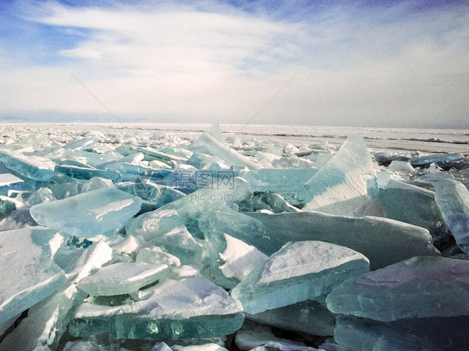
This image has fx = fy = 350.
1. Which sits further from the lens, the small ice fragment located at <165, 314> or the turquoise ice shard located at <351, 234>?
The turquoise ice shard
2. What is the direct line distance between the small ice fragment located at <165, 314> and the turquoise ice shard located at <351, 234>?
97.0 centimetres
